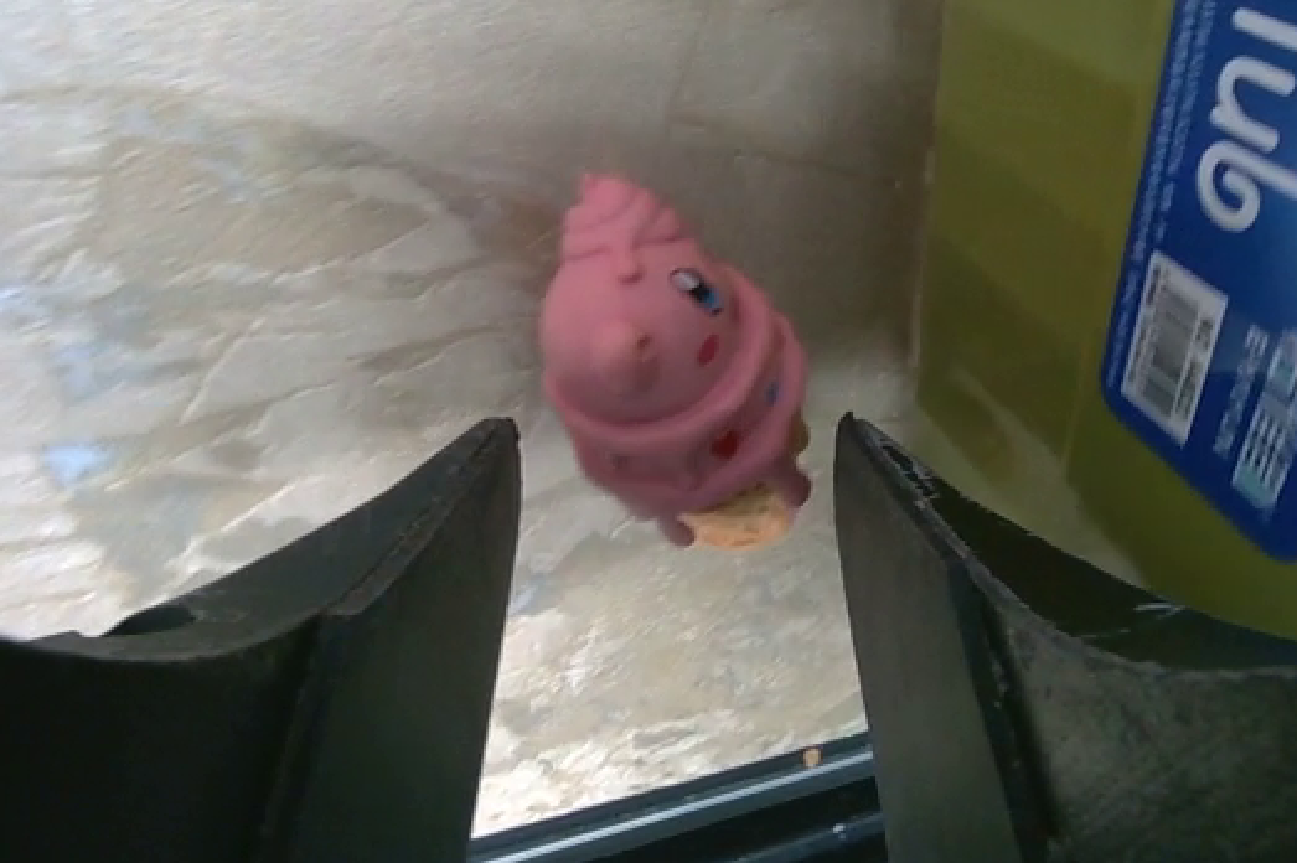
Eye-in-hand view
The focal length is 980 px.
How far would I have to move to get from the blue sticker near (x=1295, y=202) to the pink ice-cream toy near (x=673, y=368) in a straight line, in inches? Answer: Somewhere around 2.8 in.
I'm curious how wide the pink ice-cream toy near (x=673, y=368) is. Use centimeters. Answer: It measures about 3.4 cm.
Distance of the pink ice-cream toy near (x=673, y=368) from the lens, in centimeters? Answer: The camera is 12.5 cm from the pink ice-cream toy near (x=673, y=368).
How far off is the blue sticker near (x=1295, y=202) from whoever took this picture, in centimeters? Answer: I'd estimate 7.8 cm.
